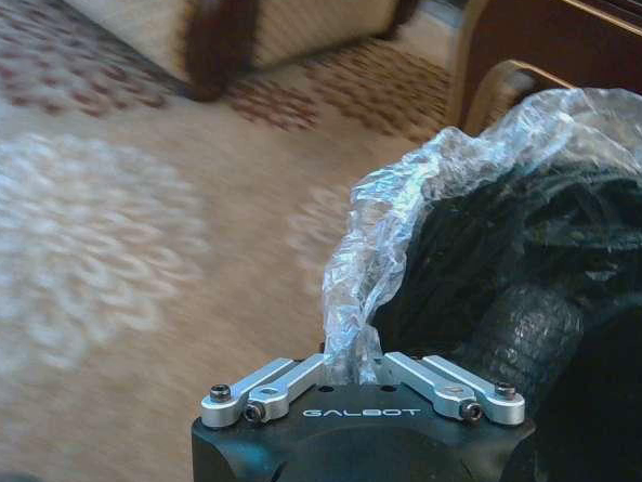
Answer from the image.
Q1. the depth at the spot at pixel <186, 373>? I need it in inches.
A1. 20.5 inches

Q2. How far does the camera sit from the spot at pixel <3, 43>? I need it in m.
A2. 0.899 metres

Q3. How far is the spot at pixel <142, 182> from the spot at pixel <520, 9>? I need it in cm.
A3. 64.0 centimetres

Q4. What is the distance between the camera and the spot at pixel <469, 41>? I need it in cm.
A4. 67.1 centimetres

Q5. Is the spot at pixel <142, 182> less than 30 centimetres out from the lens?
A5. nope

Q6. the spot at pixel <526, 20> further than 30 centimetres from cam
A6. yep

